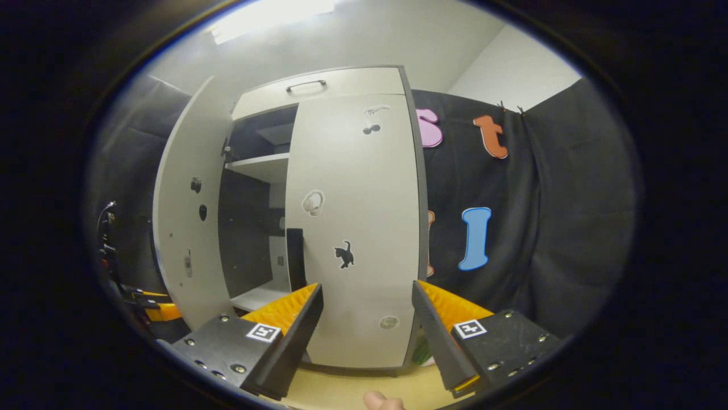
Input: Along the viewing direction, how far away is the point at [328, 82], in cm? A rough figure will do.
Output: roughly 36 cm
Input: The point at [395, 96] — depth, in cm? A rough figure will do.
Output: roughly 35 cm
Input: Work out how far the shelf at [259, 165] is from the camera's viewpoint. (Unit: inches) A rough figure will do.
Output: roughly 17 in
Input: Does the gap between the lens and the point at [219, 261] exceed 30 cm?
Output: yes
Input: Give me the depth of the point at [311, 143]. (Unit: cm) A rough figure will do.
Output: roughly 35 cm
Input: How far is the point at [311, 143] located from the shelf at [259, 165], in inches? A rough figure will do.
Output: roughly 8 in
